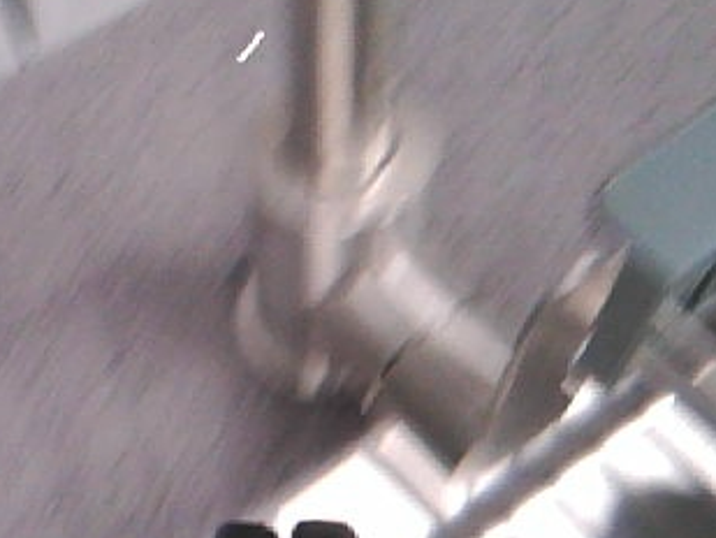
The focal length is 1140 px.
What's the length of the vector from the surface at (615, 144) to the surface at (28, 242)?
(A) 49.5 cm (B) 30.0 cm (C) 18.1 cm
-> C
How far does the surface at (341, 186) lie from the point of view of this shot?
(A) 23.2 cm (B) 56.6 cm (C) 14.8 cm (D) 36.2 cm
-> A
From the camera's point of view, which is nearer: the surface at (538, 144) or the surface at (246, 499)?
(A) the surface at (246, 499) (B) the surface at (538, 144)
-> A
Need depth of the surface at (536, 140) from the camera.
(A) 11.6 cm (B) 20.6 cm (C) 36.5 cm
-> C
